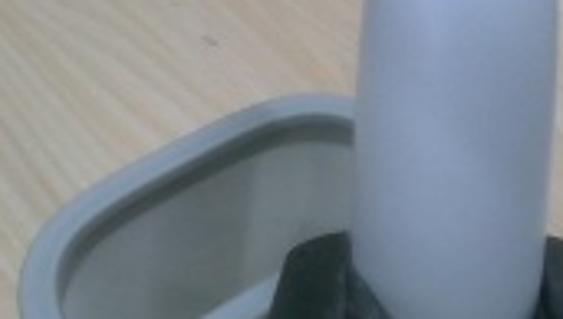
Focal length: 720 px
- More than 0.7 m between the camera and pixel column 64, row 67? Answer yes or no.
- no
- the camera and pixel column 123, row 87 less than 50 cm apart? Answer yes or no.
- yes
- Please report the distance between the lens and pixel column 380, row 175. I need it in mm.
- around 87 mm
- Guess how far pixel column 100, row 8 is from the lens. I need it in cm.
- around 33.9 cm
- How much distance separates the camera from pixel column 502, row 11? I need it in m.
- around 0.080 m
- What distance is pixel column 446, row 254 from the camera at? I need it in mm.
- around 83 mm
